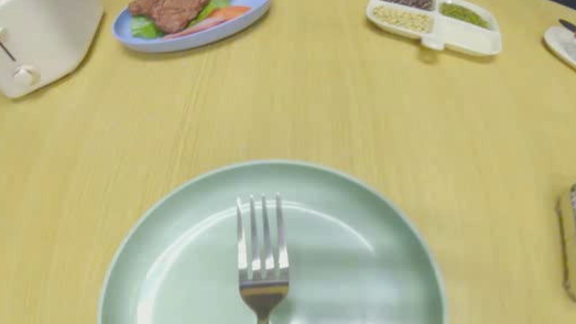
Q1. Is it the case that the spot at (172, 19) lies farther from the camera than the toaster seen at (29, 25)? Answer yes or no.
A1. Yes

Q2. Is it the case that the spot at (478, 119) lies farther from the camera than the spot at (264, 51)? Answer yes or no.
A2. No

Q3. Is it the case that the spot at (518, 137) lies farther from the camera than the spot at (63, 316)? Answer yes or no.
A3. Yes

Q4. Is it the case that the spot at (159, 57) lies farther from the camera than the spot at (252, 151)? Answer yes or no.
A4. Yes

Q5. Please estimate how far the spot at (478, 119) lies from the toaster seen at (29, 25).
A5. 46.3 cm

